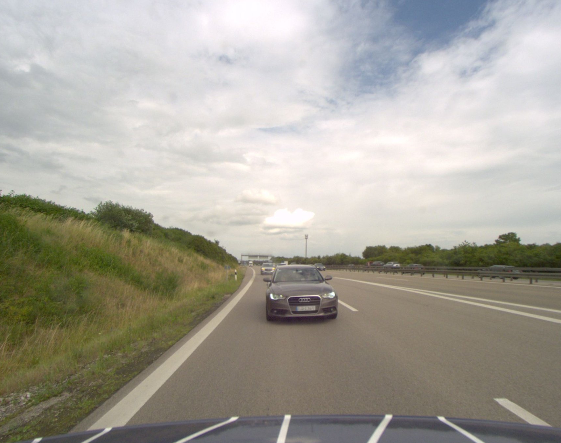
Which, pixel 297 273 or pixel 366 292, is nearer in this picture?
pixel 297 273

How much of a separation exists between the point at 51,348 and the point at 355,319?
24.5 feet

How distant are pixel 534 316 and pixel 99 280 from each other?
1576cm

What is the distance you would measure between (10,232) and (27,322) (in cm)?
609

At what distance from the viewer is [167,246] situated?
3370 centimetres

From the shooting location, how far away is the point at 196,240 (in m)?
54.2

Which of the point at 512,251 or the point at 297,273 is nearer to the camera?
the point at 297,273

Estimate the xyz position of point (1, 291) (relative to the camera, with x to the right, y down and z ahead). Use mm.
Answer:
(-7166, 1839, 7708)

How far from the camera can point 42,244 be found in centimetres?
1270

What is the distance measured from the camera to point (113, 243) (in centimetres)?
1925

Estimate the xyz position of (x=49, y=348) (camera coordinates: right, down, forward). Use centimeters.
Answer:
(-532, 292, 667)

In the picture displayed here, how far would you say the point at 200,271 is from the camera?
3000 cm

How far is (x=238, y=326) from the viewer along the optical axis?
7.63 metres

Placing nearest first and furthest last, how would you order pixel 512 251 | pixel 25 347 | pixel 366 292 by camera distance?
pixel 25 347 < pixel 366 292 < pixel 512 251

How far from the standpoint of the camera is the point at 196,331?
7.12 metres

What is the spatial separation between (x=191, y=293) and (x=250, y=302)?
6.47 metres

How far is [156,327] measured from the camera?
7790 mm

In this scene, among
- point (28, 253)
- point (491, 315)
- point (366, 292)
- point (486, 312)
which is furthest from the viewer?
point (366, 292)

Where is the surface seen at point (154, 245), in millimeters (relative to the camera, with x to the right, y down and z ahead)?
(-12557, 2500, 30152)

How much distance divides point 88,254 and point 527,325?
1722cm

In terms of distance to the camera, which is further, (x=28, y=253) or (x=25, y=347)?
(x=28, y=253)

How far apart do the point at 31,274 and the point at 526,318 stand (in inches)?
575

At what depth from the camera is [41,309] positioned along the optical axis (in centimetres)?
773
